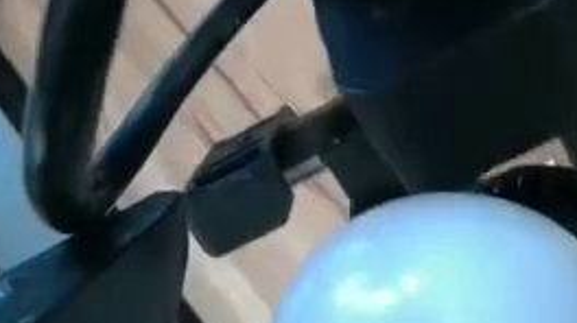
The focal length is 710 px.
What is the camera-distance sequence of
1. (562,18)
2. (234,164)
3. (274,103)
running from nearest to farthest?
(562,18) → (234,164) → (274,103)

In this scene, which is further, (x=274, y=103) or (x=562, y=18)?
(x=274, y=103)

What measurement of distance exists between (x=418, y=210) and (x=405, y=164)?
39 millimetres

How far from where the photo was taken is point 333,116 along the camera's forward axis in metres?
0.200

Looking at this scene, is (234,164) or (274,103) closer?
(234,164)

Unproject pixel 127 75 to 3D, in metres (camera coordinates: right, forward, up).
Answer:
(-0.118, 0.526, 0.065)

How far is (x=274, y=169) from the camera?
0.200 meters

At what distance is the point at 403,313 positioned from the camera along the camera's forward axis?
99 mm

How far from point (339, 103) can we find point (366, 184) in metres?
0.024

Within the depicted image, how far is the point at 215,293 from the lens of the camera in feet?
1.657

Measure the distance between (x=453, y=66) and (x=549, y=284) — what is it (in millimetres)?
50

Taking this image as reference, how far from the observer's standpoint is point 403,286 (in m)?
0.101

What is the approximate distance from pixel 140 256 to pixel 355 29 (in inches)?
3.11

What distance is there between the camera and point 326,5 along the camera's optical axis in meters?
0.160

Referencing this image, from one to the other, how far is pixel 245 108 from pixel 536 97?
0.347m

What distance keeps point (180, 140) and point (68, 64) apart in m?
0.438

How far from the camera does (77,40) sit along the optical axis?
0.072 m

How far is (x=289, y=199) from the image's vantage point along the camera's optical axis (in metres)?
0.205

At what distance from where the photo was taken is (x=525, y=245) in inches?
4.05

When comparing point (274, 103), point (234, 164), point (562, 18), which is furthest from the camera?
point (274, 103)

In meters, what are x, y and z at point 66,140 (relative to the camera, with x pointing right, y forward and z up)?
(-0.024, 0.077, 0.002)

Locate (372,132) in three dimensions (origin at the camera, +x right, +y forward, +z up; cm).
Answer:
(1.8, 14.6, 0.6)
